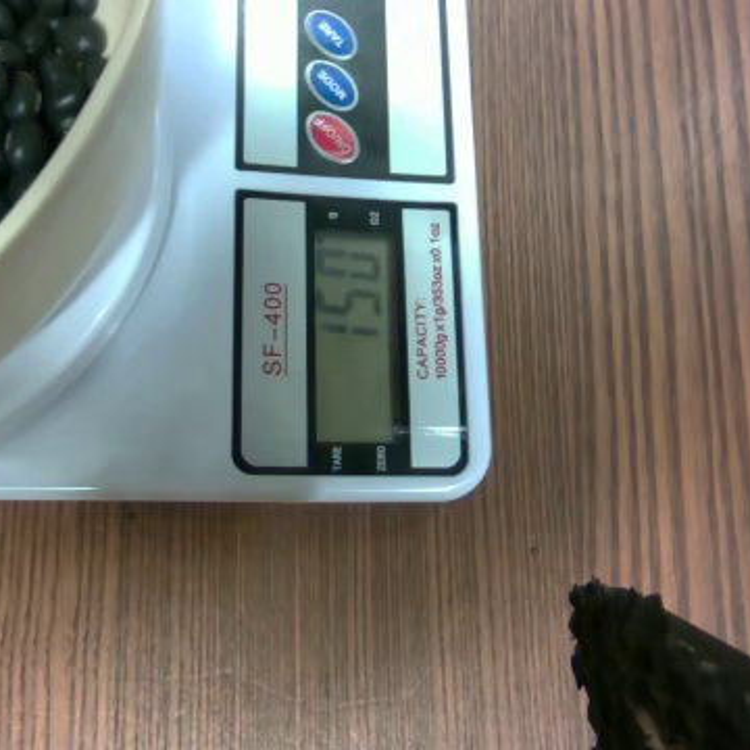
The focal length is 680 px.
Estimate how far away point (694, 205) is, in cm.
18.9
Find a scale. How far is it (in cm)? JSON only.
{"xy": [255, 365], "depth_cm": 15.6}
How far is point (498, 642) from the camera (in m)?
0.168
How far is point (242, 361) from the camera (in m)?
0.156
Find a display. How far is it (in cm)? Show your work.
Pixel: (351, 257)
Edges: (352, 233), (355, 442)
Apparent size = √((355 − 352)² + (442 − 233)²) = 209 px
True size ≈ 5.1 cm
Distance from the camera = focal length × true size / apparent size = 680 × 5.1 / 209 = 16.6 cm
